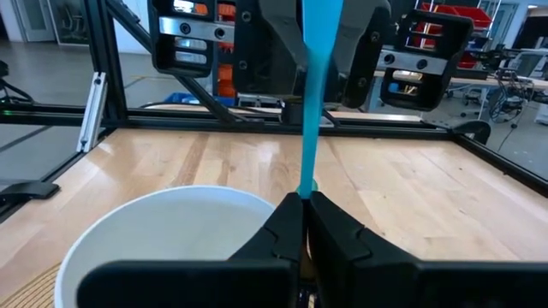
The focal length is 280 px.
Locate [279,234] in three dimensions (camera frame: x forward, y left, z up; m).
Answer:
(0.069, -0.001, -0.020)

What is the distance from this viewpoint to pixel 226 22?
160 mm

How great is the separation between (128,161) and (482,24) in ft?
16.708

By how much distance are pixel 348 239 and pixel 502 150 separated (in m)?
3.399

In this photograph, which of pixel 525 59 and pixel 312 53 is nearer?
pixel 312 53

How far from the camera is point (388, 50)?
0.165 m

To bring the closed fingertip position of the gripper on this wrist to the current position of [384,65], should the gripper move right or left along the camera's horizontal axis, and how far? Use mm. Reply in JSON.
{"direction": "right", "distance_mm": 56}

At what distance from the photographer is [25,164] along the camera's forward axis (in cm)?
192.5

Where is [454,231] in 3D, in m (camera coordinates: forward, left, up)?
(0.334, -0.217, -0.092)

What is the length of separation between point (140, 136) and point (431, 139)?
0.608m

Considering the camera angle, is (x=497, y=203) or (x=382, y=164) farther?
(x=382, y=164)

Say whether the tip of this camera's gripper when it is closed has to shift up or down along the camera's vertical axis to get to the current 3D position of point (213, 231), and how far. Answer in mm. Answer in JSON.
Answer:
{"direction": "down", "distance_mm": 47}

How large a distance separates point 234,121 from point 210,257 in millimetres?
375

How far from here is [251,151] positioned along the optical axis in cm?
49.3

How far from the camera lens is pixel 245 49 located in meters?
0.144

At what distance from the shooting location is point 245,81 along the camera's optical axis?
14.6 centimetres

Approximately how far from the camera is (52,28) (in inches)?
187.21

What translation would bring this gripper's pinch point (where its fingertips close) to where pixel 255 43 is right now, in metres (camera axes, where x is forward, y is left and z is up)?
(0.031, 0.021, 0.076)

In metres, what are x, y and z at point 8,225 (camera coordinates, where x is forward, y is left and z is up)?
(0.289, 0.281, -0.073)

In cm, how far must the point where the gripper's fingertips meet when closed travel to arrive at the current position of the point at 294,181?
30.4

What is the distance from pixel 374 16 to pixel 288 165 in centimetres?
32.9

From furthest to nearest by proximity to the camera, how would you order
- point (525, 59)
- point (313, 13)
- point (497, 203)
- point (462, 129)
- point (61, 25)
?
point (61, 25)
point (525, 59)
point (462, 129)
point (497, 203)
point (313, 13)

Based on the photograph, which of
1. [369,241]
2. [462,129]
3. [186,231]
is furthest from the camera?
[462,129]

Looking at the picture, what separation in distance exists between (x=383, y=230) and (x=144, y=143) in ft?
1.359

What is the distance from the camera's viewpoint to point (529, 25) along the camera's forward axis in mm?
4008

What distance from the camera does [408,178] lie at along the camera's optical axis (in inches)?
17.56
